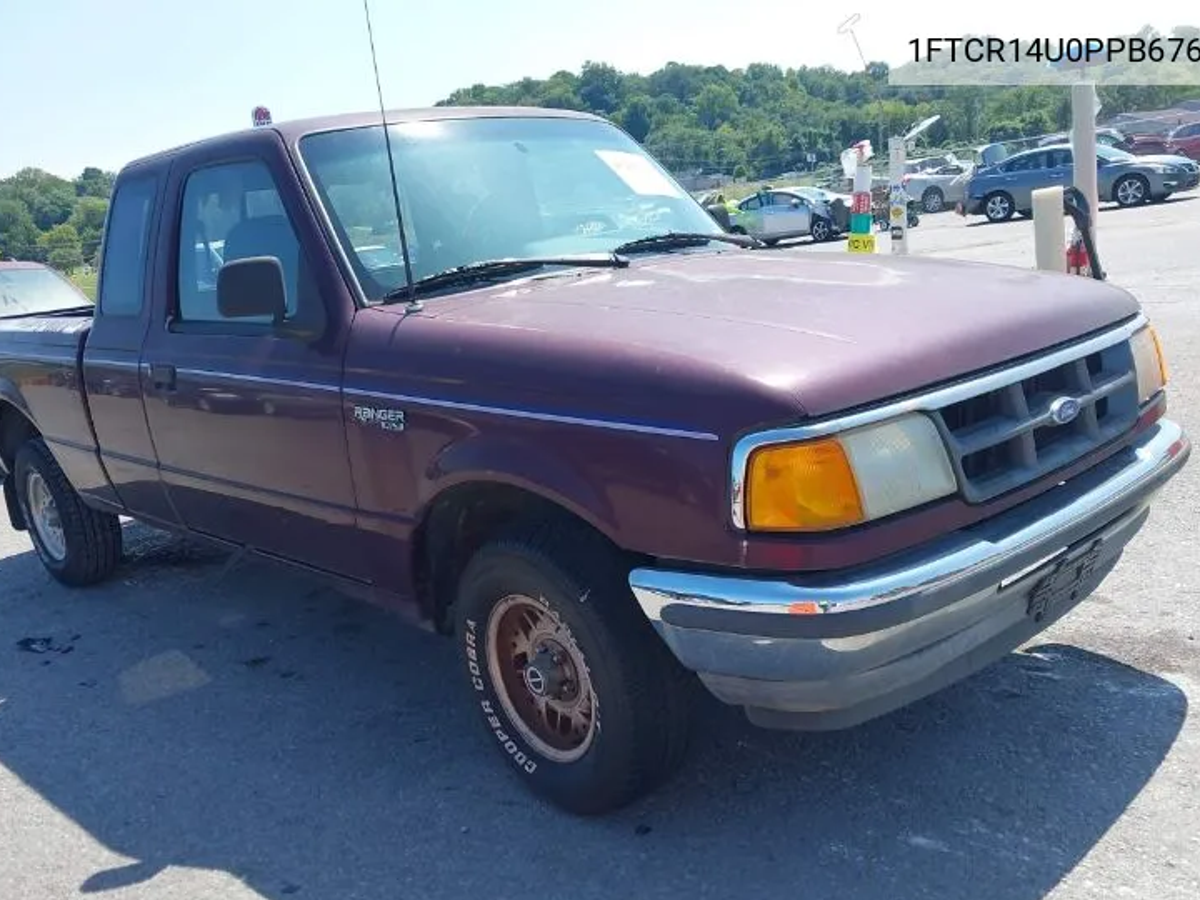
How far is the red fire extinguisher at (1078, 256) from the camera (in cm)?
798.0
